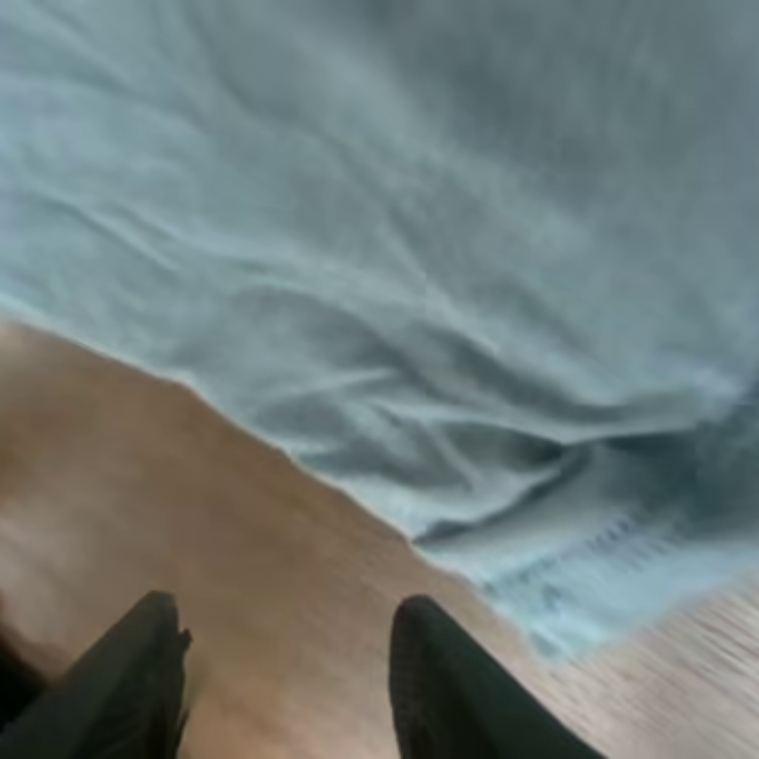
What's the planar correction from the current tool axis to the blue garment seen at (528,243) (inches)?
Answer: The gripper should go 1.8 inches to the right and 1.6 inches up.
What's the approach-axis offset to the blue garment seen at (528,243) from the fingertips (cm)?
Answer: Roughly 5.5 centimeters.
